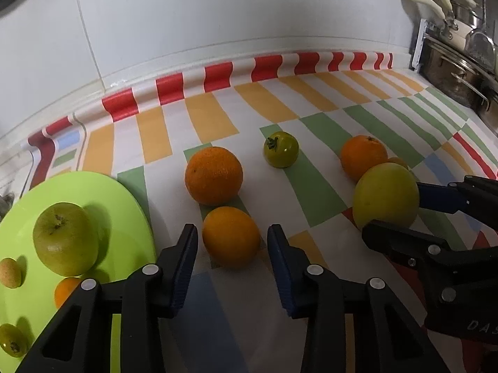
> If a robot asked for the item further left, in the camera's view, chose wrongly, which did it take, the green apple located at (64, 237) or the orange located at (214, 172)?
the orange
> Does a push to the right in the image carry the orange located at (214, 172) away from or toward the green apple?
away from
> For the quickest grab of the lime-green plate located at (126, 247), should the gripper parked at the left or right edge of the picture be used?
left
